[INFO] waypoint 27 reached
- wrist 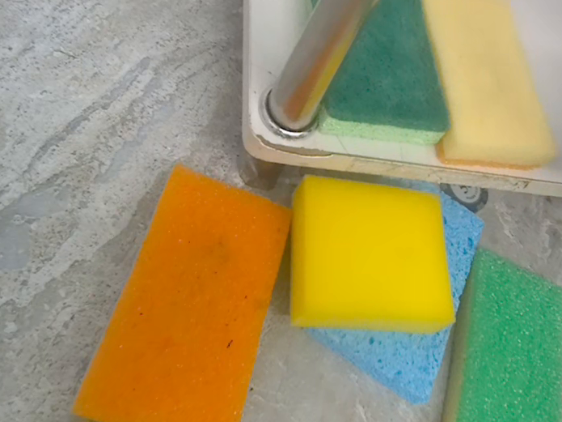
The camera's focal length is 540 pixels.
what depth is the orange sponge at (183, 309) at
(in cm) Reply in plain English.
Looks like 27.1 centimetres.
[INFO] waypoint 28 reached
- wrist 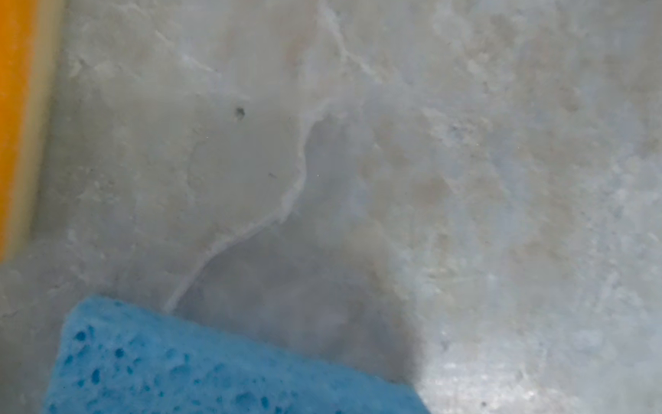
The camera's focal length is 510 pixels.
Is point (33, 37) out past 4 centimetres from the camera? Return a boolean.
true
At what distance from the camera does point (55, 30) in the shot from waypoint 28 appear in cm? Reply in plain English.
Looks like 9.5 centimetres.
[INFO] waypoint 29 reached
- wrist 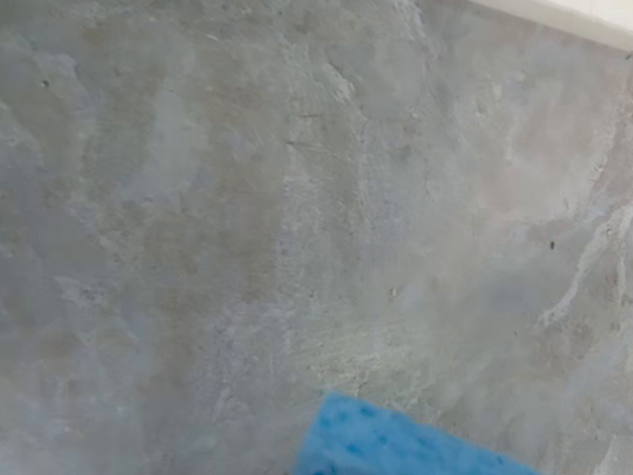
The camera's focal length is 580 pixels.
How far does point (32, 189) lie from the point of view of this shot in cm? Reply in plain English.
About 18.0 centimetres from the camera.
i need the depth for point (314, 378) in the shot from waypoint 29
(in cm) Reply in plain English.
I'd estimate 21.4 centimetres.
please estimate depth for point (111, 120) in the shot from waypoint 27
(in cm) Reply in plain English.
It's roughly 31.9 centimetres from the lens.
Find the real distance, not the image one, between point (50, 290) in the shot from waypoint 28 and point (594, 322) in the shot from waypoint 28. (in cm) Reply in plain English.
Roughly 12.5 centimetres in a straight line.
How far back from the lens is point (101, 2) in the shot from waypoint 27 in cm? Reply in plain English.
Maybe 34.6 centimetres.
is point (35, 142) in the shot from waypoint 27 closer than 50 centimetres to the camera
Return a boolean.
true
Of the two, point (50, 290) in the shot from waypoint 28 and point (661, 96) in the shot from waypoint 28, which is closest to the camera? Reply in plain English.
Should be point (50, 290) in the shot from waypoint 28.
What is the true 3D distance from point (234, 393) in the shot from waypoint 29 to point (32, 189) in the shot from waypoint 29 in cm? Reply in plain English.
About 8.0 centimetres apart.
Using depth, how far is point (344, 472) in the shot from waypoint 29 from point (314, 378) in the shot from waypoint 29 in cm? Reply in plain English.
The distance is about 12.9 centimetres.
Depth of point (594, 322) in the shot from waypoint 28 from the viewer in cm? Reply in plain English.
Looks like 13.4 centimetres.
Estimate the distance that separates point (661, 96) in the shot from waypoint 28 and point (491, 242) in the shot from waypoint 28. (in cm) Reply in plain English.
Close to 4.9 centimetres.
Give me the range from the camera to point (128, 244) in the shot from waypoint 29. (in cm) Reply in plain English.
Maybe 19.0 centimetres.
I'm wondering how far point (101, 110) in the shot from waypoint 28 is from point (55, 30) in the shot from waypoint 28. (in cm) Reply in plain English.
approx 1.8 centimetres
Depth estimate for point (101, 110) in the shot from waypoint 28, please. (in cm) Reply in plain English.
10.4 centimetres, roughly.
